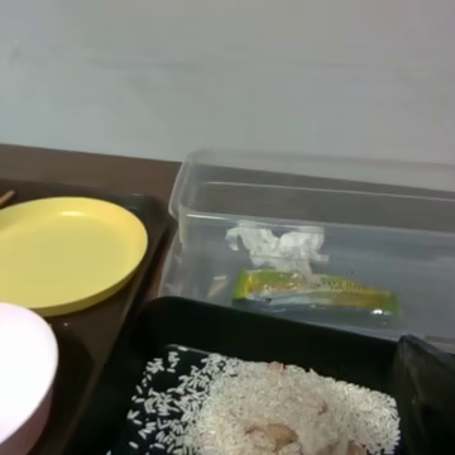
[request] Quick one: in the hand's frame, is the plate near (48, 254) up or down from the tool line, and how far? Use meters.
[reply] 0.123 m down
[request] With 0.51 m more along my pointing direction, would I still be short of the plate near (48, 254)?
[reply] no
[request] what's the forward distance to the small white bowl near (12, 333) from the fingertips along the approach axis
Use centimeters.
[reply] approximately 14.4 cm
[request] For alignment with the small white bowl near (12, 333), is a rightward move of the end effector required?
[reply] no
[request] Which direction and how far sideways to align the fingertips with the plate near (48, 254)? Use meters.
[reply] 0.133 m to the left
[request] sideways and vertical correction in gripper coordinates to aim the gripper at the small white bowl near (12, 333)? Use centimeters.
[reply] 11.3 cm to the left; 10.6 cm down
